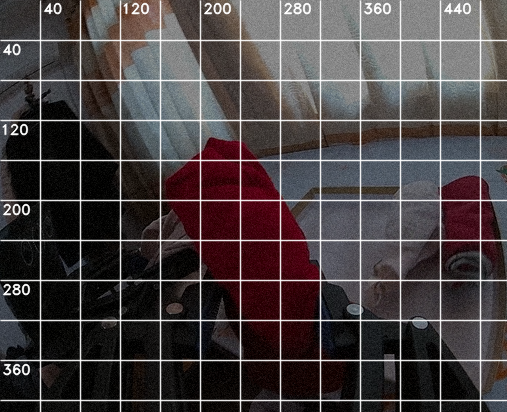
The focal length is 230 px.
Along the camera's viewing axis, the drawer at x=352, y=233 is 289 millimetres out.
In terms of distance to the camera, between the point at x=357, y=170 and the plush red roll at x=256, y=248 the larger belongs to the point at x=357, y=170.
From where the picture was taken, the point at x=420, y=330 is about 55 millimetres away.
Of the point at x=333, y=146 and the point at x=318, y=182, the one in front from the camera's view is the point at x=318, y=182.
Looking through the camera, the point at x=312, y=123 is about 591 millimetres away.
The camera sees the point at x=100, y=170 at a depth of 1013 millimetres.
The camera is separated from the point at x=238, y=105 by 681 millimetres.
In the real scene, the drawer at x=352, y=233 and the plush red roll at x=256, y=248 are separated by 243 millimetres, point to point.
